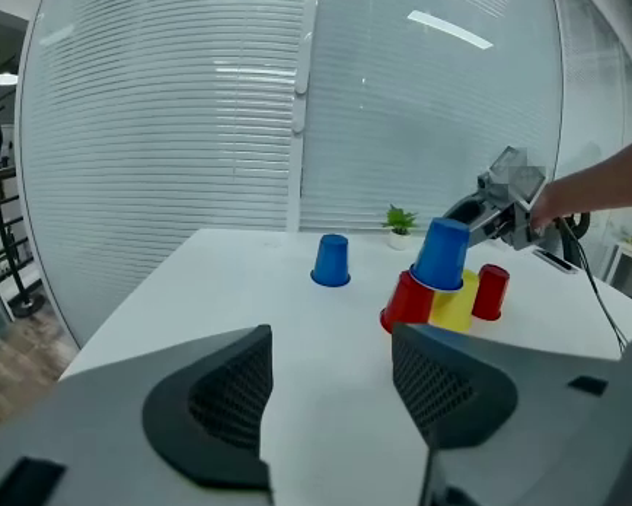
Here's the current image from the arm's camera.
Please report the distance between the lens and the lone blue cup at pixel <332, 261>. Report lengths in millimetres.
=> Depth: 370 mm.
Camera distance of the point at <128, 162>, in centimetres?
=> That's 47.6 cm.
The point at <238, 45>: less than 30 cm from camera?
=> no
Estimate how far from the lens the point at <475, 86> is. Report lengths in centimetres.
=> 46.0 cm.
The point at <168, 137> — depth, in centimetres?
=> Approximately 46.5 cm.
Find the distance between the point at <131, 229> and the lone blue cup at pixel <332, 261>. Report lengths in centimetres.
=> Just about 61.2 cm.
